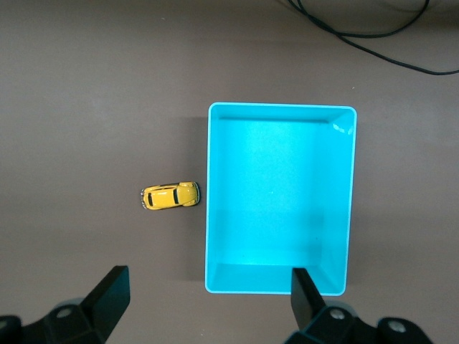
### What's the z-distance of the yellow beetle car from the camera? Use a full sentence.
The camera sees the yellow beetle car at a depth of 21 in.

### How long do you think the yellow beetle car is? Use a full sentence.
The actual length of the yellow beetle car is close to 4 in.

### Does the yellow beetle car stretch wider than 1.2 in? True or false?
true

